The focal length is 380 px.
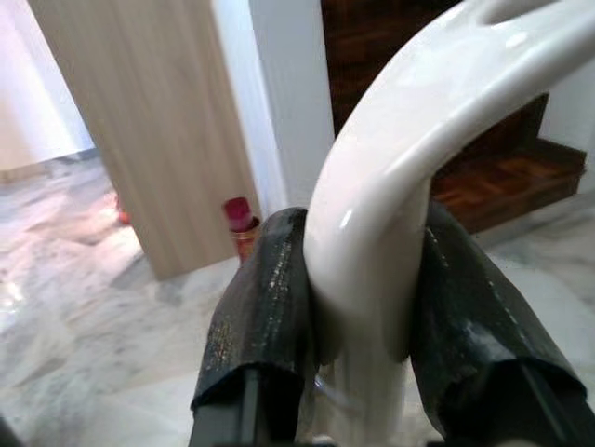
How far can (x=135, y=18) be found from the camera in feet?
3.261

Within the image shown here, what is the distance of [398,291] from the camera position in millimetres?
64

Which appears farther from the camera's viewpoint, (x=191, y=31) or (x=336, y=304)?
(x=191, y=31)

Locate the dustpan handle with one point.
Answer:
[391,205]

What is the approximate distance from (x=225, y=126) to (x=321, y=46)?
0.487 metres

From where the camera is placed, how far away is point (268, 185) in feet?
3.556

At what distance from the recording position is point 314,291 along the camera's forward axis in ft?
0.218

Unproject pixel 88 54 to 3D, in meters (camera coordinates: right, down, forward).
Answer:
(-0.563, -0.438, 1.006)

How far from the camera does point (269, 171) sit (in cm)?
102.0

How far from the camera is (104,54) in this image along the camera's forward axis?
1.017 m

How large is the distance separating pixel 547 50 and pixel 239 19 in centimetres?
90.4

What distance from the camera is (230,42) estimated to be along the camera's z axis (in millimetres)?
958

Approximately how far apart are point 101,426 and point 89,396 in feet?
0.413

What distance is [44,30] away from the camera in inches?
37.43

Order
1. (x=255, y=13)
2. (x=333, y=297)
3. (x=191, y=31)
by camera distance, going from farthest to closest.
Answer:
(x=191, y=31), (x=255, y=13), (x=333, y=297)

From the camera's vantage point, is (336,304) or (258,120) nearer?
(336,304)

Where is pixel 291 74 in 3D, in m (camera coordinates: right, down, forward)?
(-0.016, -0.321, 0.840)

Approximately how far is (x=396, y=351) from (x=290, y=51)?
33.39 inches
